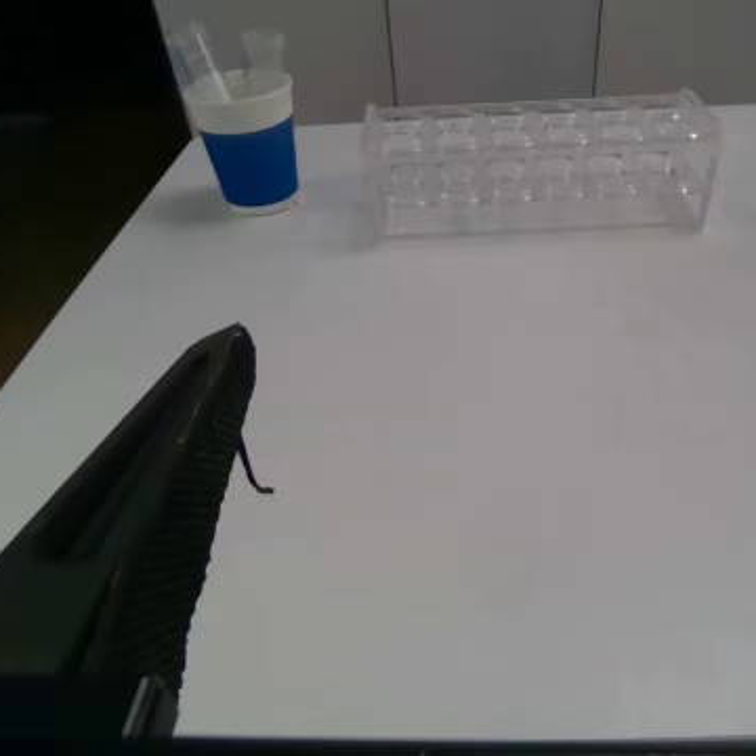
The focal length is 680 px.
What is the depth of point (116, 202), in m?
2.360
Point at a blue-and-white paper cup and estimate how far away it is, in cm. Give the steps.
Pixel: (244, 124)
Edge pixels: (236, 72), (245, 212)
Apparent size = √((245 − 236)² + (212 − 72)²) = 140 px
Physical size ≈ 10.4 cm
Distance from the camera = focal length × physical size / apparent size = 680 × 10.4 / 140 = 50.5 cm
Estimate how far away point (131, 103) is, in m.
3.096
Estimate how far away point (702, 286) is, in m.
0.430
